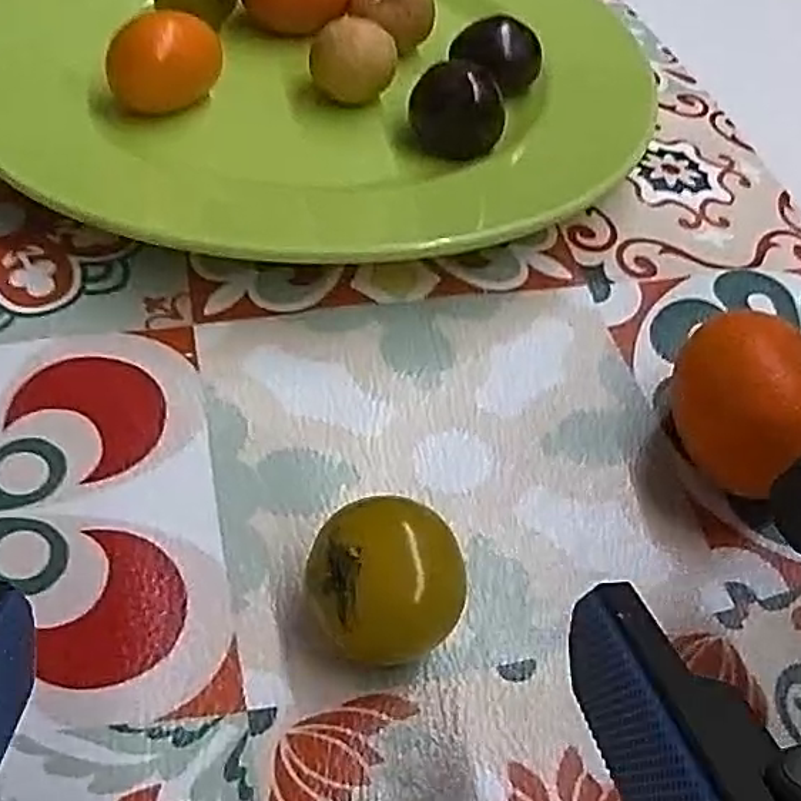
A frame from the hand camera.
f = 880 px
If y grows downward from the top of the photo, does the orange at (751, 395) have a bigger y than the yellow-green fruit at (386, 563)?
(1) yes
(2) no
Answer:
2
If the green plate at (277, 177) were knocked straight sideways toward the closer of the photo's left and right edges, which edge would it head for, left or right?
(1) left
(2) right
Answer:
1
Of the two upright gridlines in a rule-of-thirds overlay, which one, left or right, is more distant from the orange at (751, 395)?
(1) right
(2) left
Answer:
2
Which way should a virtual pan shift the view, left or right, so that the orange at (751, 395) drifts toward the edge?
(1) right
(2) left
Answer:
2
